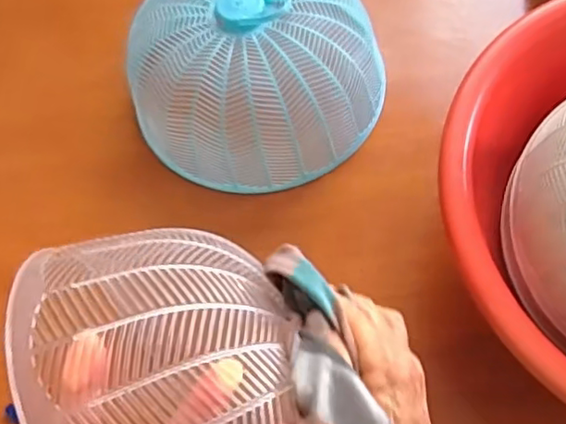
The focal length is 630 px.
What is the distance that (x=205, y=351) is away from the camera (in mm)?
292

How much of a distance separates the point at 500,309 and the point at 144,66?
361 mm

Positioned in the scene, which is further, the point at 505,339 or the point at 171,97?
the point at 171,97

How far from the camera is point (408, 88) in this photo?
614mm

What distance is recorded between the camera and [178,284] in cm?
31.4

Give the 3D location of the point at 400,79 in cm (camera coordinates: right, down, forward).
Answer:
(12.1, -13.3, 62.1)

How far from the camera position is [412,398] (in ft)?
0.976

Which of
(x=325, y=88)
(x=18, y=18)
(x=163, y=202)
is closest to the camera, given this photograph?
(x=325, y=88)

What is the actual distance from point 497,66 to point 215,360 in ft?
1.027

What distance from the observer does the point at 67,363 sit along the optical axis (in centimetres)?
29.3

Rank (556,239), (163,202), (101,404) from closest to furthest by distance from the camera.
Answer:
(101,404) < (556,239) < (163,202)

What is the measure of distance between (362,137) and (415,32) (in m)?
0.150

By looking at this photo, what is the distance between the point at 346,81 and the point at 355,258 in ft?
0.501

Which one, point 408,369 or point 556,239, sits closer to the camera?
point 408,369

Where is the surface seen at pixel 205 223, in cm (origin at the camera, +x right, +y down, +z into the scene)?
(-6.7, 1.0, 58.2)

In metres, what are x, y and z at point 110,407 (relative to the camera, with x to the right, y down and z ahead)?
(-0.073, 0.085, 0.283)

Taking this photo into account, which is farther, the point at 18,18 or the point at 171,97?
the point at 18,18

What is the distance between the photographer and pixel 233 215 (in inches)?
22.61

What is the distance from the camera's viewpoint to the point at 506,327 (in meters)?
0.393

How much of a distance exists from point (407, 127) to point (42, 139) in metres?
0.361

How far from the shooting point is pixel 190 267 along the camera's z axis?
1.075 feet

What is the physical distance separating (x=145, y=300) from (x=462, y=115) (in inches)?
10.65

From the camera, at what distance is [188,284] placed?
0.315 meters
